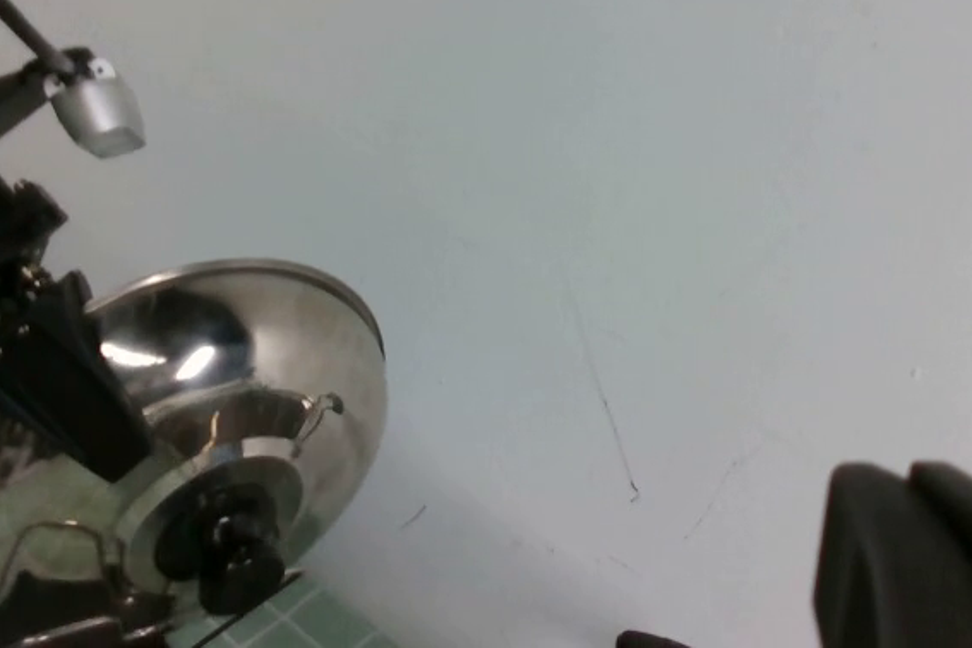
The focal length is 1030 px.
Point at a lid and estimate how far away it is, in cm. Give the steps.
Pixel: (247, 360)
Opposite edges: (163, 273), (163, 594)
Apparent size = 594 - 273 = 321 px
Actual size ≈ 13.0 cm
Depth = focal length * actual size / apparent size = 1030 * 13.0 / 321 = 41.7 cm
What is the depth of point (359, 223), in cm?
64.2
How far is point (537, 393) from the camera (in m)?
0.606
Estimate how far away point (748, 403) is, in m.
0.544
